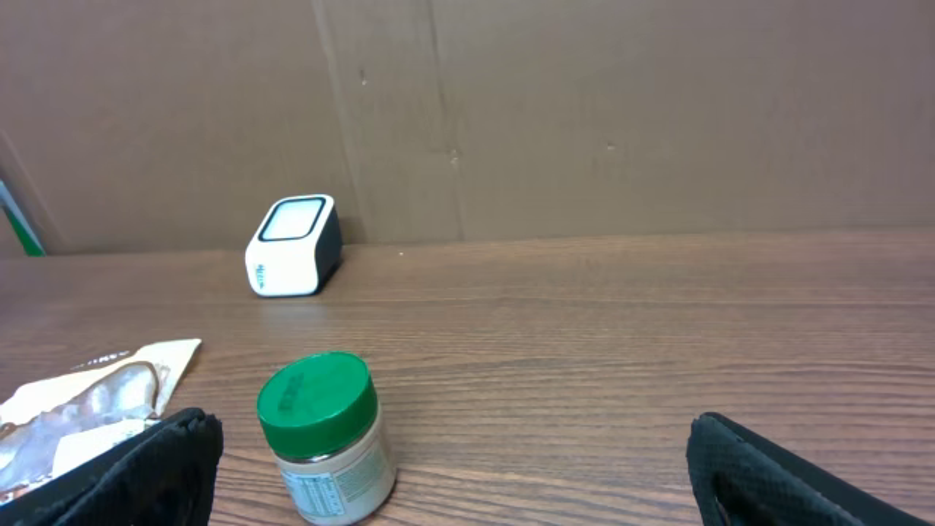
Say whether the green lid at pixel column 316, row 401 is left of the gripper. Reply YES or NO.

YES

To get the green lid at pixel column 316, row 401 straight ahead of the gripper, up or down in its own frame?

Move the gripper down.

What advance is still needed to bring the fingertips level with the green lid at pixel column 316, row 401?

Roughly 135mm ahead of the tips.

